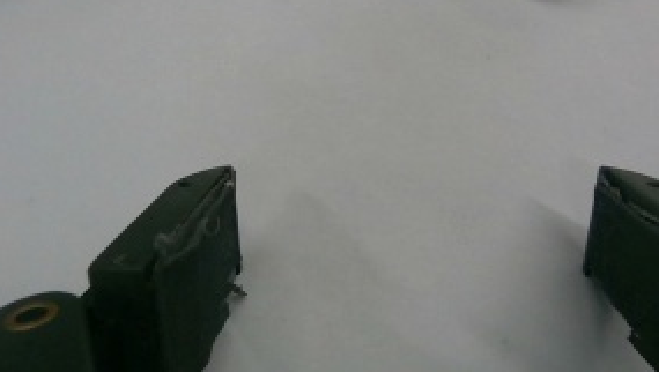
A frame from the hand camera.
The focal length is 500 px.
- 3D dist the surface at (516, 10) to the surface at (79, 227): 12.7 centimeters
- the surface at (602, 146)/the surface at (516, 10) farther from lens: The surface at (516, 10)
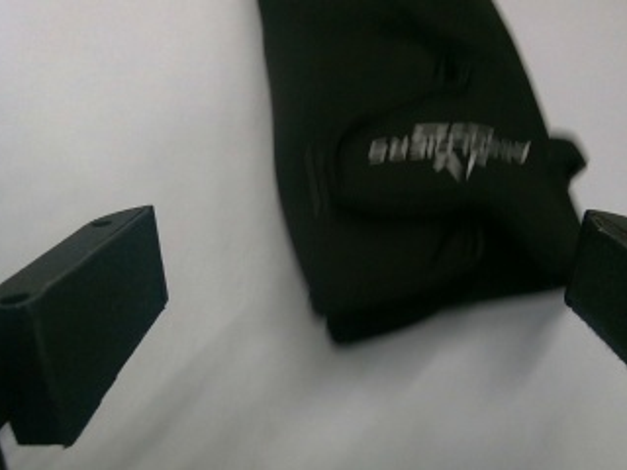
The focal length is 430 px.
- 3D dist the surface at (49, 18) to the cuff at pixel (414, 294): 19.6 centimeters
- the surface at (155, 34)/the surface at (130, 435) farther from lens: The surface at (155, 34)
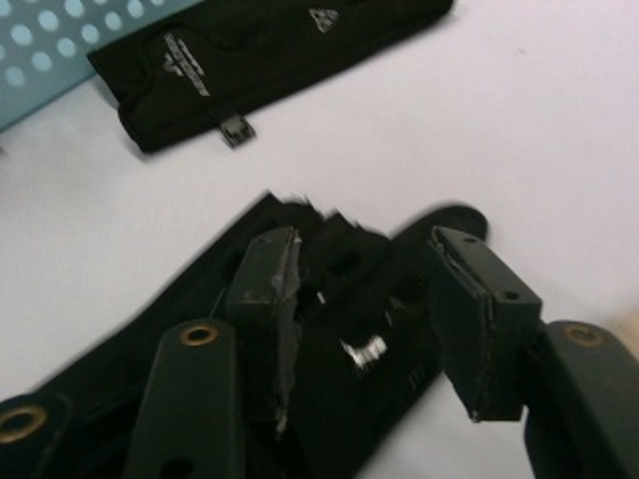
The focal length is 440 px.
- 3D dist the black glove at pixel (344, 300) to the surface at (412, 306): 2.4 centimeters
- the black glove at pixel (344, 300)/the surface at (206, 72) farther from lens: The surface at (206, 72)
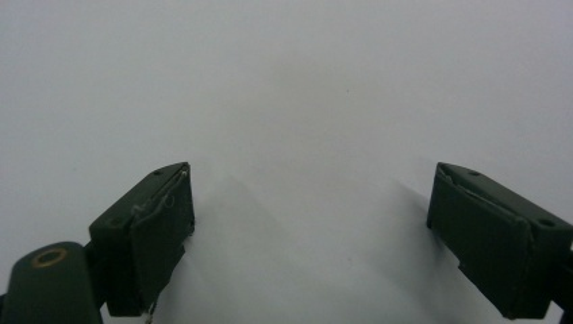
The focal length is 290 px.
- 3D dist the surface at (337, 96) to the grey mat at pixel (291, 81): 2.2 centimeters
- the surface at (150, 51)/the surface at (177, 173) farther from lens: The surface at (150, 51)
